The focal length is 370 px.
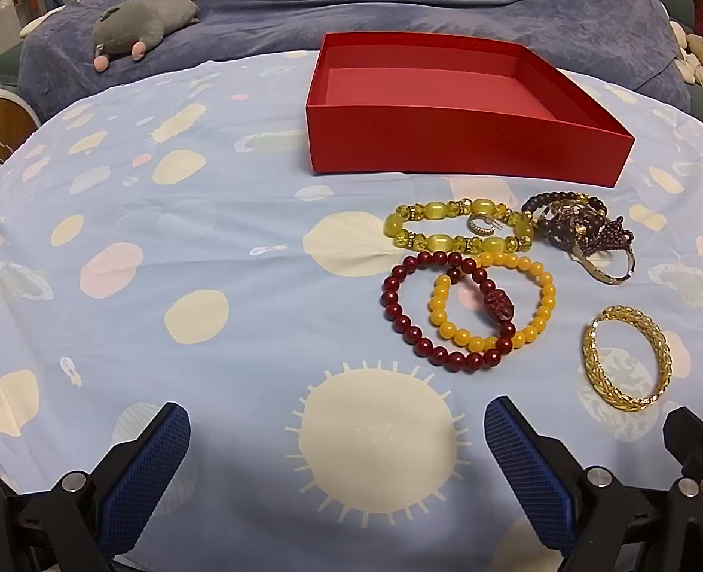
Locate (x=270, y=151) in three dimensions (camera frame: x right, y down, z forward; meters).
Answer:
(-0.060, -0.102, 0.262)

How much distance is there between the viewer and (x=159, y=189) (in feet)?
0.79

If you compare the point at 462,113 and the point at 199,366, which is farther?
the point at 462,113

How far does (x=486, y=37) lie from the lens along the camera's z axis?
2.518 ft

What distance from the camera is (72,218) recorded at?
0.23 meters

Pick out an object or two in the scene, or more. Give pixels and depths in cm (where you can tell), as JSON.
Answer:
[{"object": "gold chain cuff", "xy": [627, 358]}, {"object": "grey plush mouse", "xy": [143, 23], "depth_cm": 73.8}, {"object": "green-yellow bead bracelet", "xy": [459, 225]}, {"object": "dark red bead bracelet", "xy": [409, 319]}, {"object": "yellow bead bracelet", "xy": [531, 313]}]

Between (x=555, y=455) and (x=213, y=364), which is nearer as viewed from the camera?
(x=555, y=455)

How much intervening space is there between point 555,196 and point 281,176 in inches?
7.40

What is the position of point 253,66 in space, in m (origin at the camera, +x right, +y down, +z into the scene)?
(-0.128, -0.297, 0.421)

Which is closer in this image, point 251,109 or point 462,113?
point 462,113

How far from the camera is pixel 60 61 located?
704 millimetres

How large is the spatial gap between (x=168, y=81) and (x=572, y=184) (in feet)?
1.71

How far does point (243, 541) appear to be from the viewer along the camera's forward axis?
0.10 m

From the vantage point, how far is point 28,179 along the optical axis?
11.43 inches

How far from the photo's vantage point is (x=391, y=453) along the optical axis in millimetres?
127

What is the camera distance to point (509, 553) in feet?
0.32

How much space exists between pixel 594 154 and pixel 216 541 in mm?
315

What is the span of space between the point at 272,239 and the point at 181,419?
118mm
